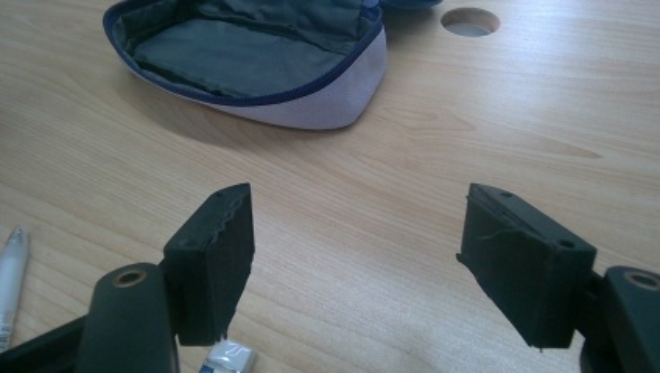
**Question:** Distance from camera to the surface at (257, 84) minus distance to the surface at (419, 202): what is it? In centimetres, please.
**Answer:** 6.2cm

**Question:** Check which of the surface at (346, 316) and the surface at (28, 44) is farther from the camera.
**Answer:** the surface at (28, 44)

**Question:** Is it the surface at (70, 151) or the surface at (444, 24) that's closer to the camera?
**Answer:** the surface at (70, 151)

**Question:** Report the point-to-point distance between the surface at (578, 95) and the surface at (444, 24). In centimetres, please.
**Answer:** 13.2cm

**Question:** Let me know the depth of the surface at (578, 95). In centimetres, please.
**Answer:** 23.3cm

**Question:** Any idea how far the surface at (257, 84) is from the surface at (419, 202)? In centimetres, please.
**Answer:** 14.9cm

**Question:** Between the surface at (346, 316) and the surface at (28, 44), how far is it? In centimetres, please.
**Answer:** 41.1cm

